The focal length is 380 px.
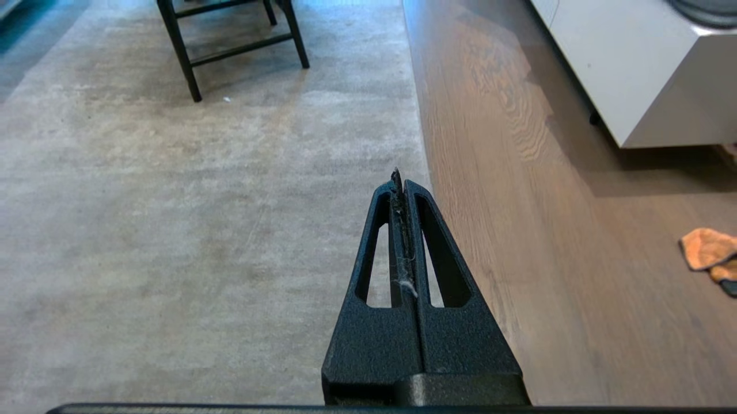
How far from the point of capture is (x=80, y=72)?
4.602 ft

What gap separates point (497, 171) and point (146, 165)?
1.022 metres

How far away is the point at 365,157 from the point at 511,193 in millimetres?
419

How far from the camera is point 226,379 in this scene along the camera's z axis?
29.51 inches

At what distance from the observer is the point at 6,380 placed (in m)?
0.764

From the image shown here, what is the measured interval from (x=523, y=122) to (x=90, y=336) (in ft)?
4.189

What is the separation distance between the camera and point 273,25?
1.565m

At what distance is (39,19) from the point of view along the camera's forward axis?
1660 millimetres

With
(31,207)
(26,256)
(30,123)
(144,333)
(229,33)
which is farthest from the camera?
(229,33)

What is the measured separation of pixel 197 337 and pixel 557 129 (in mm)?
1140

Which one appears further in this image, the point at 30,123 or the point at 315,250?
the point at 30,123

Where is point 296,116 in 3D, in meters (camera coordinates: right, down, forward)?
(-0.242, -0.317, 1.211)

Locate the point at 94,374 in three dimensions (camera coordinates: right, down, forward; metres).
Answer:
(-0.574, 0.332, 0.767)

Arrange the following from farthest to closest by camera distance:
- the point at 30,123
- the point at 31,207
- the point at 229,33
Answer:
the point at 229,33, the point at 30,123, the point at 31,207

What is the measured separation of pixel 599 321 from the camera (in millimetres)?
797

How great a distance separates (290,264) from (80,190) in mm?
682

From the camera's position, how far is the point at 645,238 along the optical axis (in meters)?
0.911

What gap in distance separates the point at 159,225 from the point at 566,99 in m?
1.298

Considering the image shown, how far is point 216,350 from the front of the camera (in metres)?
0.786

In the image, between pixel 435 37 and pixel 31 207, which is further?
pixel 435 37

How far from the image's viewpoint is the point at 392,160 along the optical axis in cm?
108.0

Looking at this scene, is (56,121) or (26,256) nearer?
(26,256)

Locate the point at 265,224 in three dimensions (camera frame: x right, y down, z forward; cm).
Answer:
(-27.4, 2.7, 96.8)
